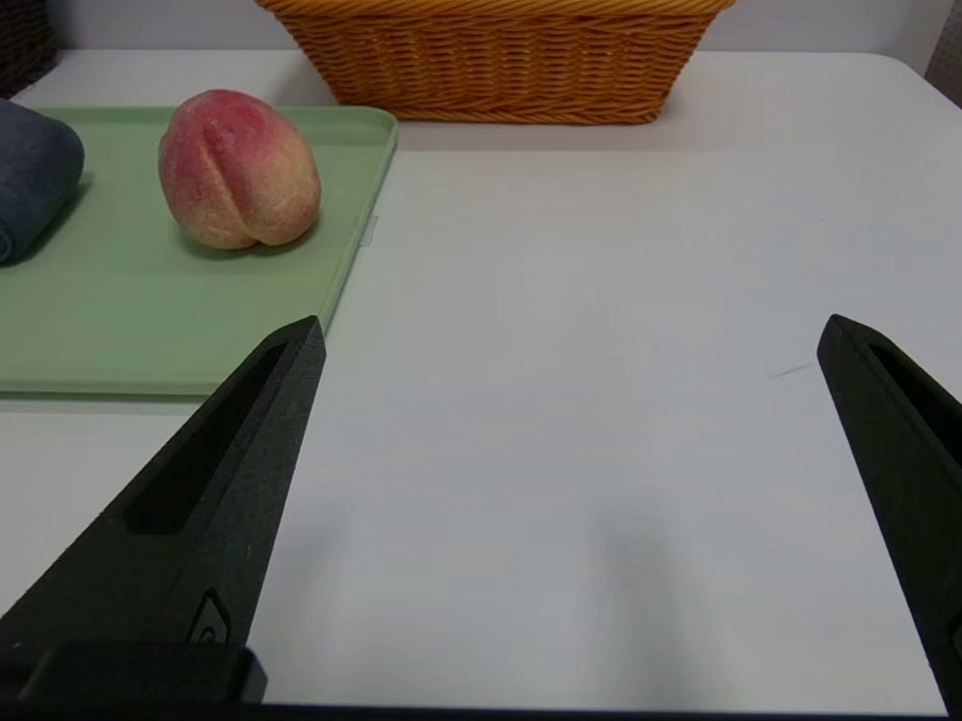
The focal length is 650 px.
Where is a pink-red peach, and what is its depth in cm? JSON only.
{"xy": [238, 168], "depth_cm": 29.0}
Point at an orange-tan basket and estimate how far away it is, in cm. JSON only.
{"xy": [498, 61], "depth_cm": 41.4}
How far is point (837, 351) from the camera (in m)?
0.110
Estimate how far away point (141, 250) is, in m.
0.333
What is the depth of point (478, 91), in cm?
43.6
